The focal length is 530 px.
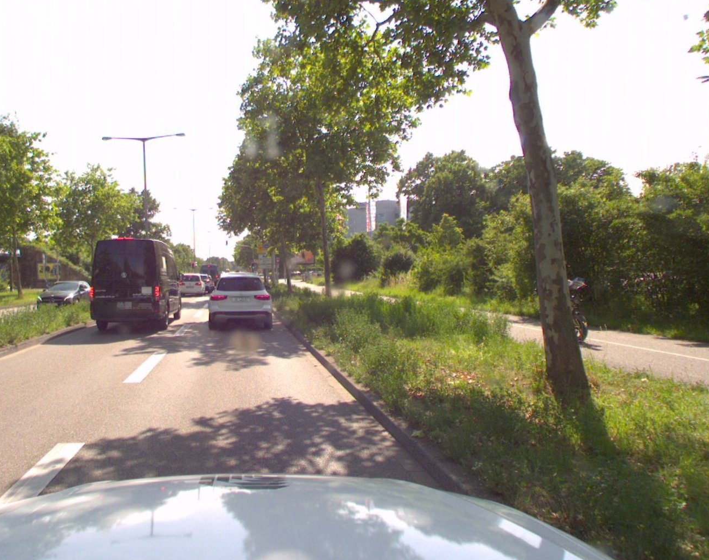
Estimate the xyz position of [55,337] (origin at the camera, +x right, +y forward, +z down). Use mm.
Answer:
(-7447, 11916, 1431)

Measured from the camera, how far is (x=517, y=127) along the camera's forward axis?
658 centimetres

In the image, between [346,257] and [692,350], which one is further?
[346,257]

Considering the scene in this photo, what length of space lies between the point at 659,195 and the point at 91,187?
156 ft

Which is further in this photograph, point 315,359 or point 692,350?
point 692,350

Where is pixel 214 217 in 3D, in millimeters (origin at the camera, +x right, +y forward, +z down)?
(-17097, 61441, -7429)

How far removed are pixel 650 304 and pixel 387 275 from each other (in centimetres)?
2437

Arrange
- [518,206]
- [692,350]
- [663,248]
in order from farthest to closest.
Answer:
[518,206], [663,248], [692,350]

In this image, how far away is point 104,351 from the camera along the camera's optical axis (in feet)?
32.9

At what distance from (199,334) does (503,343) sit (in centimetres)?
719

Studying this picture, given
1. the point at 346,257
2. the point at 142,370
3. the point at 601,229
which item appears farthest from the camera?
the point at 346,257

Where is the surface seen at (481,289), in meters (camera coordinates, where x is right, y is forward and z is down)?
(5.27, 25.87, 0.37)

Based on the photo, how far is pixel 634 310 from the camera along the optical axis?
16.4 m

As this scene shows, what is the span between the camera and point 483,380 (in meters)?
6.70

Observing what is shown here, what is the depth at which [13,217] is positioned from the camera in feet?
91.9

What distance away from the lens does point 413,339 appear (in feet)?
35.4

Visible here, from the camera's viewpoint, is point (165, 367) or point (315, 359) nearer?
point (165, 367)

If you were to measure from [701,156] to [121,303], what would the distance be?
14463 mm

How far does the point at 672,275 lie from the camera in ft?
46.3

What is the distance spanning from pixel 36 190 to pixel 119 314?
21389mm

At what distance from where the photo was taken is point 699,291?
14407mm

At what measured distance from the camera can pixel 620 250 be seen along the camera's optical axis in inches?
693

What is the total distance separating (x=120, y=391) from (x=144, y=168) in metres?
27.6
